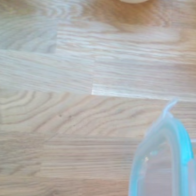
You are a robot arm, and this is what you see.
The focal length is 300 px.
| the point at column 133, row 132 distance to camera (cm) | 36.1 |
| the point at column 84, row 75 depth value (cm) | 38.2 |
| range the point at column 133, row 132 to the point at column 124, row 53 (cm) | 10.4 |
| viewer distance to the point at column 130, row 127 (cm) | 36.2 |
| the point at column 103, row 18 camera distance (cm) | 40.6 |
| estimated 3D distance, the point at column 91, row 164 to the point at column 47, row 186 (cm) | 5.4 |
